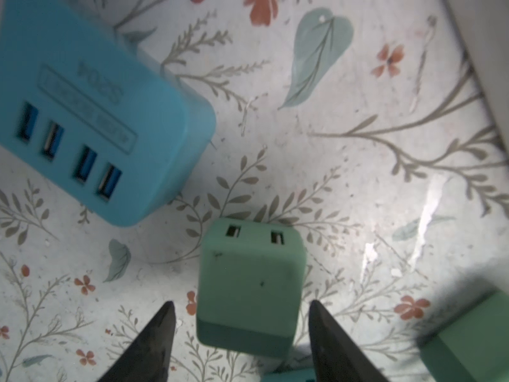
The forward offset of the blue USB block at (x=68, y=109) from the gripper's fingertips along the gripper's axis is 0.3 inches.
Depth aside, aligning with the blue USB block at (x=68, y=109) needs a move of 2.1 inches to the left and 3.1 inches up.
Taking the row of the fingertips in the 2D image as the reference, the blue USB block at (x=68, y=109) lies above it.
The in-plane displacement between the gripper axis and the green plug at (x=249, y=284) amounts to 0.1 inches to the right and 0.9 inches up.
